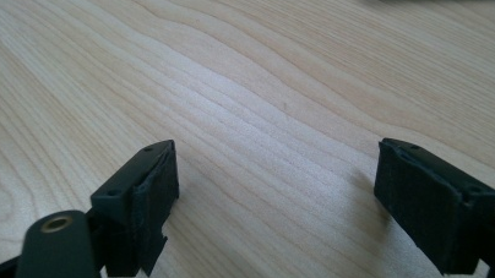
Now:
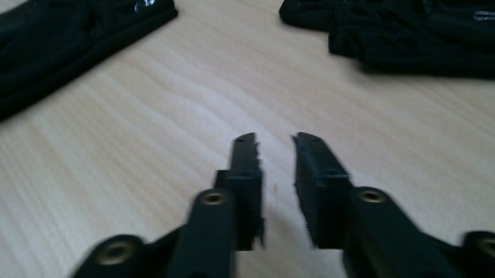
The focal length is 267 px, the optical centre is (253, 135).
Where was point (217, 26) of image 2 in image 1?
out of view
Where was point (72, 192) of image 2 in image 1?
[61, 118]
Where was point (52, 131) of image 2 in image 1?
[34, 60]
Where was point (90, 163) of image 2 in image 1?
[79, 89]
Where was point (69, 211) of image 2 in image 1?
[58, 136]
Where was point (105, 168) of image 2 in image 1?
[97, 93]
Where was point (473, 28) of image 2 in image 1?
out of view
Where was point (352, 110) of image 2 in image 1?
[363, 30]
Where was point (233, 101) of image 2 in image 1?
[234, 25]
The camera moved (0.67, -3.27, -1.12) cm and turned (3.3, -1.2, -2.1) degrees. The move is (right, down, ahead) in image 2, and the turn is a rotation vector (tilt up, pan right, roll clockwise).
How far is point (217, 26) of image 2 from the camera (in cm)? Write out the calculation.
Same point in image 1: out of view, so can't triangulate
Estimated depth ~ 20.4 cm
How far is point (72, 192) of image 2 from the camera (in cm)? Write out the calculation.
Same point in image 1: (61, 118)
Lens distortion: small
Without the rotation = (61, 118) rotated by (-3.3, 1.2, 2.1) degrees = (70, 127)
Disparity in y = 127 - 192 = -65 px
Pixels from centre = 127 - 135 = -8 px
Depth = (focal length * move down - pixels from centre * move ahead) / disparity = (267 * (-3.27) - (-8) * (-1.12)) / (-65) = (-873.09 - 8.96) / (-65) = -882.05 / (-65) = 13.6 cm
